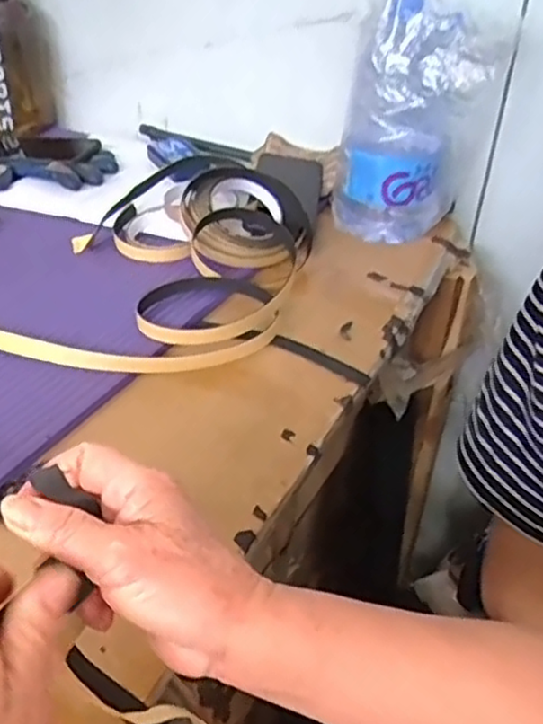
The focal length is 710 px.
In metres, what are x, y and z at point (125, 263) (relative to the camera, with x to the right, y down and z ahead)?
(-0.155, -0.104, 0.749)

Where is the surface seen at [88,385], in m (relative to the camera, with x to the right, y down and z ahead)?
(-0.145, 0.019, 0.556)

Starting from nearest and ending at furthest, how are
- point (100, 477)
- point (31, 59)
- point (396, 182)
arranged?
point (100, 477), point (396, 182), point (31, 59)

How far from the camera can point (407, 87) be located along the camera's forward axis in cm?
72.0

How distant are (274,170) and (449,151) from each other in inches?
8.84

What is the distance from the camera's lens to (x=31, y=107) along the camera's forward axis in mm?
1053

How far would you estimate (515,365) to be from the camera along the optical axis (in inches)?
20.08

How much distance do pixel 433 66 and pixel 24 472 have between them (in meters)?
0.549

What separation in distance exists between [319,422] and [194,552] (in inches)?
11.22

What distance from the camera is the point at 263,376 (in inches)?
22.54

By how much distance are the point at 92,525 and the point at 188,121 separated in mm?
848

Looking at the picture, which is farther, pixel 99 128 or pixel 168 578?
pixel 99 128

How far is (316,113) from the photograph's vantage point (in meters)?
0.930

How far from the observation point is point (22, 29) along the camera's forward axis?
101.5cm

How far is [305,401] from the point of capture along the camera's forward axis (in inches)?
22.32

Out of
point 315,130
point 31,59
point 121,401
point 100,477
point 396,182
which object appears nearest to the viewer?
point 100,477

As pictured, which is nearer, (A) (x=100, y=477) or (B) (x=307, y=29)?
(A) (x=100, y=477)

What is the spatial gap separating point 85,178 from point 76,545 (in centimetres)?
70.8

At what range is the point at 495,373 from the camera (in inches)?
20.89

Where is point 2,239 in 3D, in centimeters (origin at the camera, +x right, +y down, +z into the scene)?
(-29.9, -13.6, 78.0)

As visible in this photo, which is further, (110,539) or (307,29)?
(307,29)

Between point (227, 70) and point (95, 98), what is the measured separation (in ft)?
0.750

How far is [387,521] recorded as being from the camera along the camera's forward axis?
1016mm
